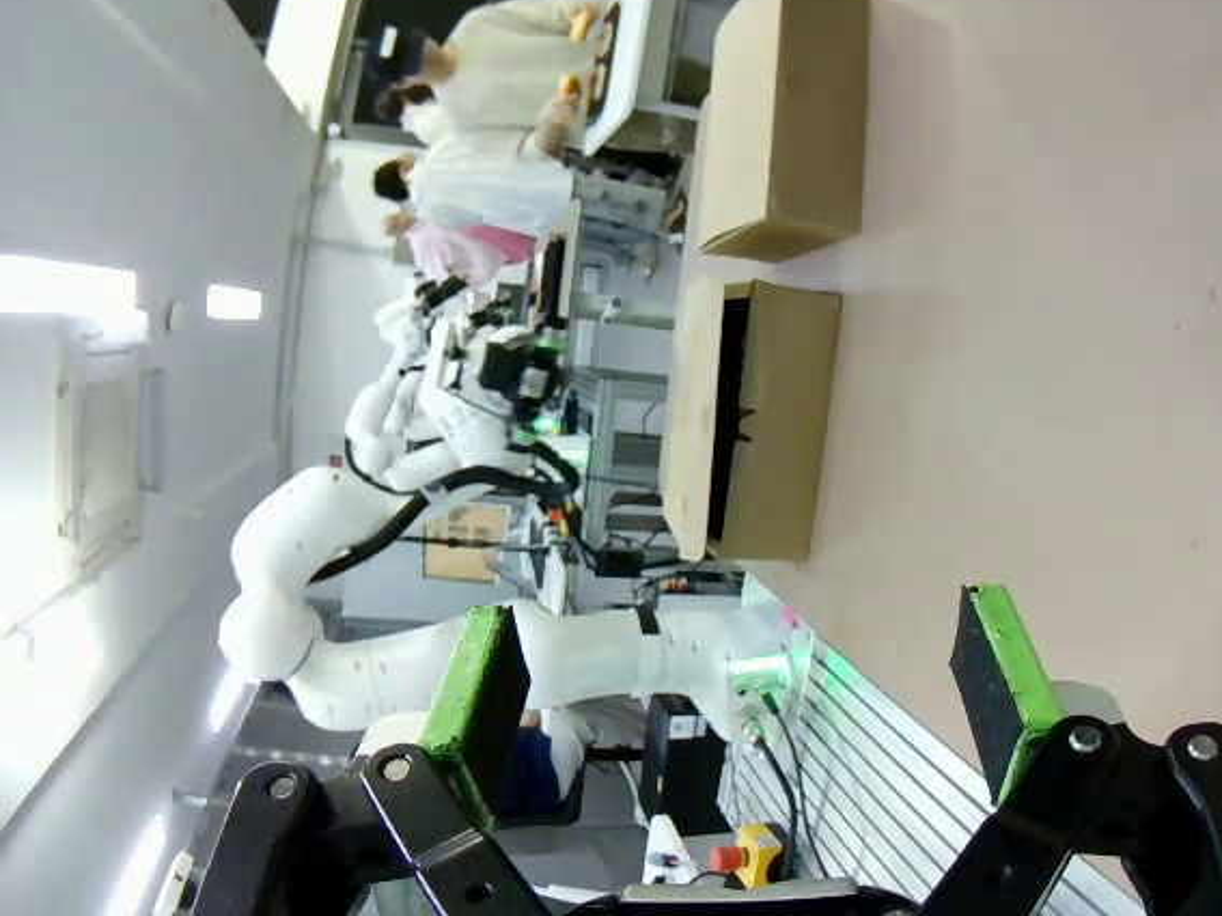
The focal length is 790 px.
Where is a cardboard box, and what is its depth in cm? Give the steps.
Pixel: (755, 343)
Edges: (727, 557), (762, 283)
Size in the image = sqrt((762 - 727)^2 + (557 - 283)^2) = 276 px
Real size: about 23.4 cm
Depth = focal length * real size / size in the image = 790 * 23.4 / 276 = 67.0 cm
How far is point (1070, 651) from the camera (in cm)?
37.8
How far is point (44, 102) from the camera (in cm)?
160.0
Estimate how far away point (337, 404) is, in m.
5.426
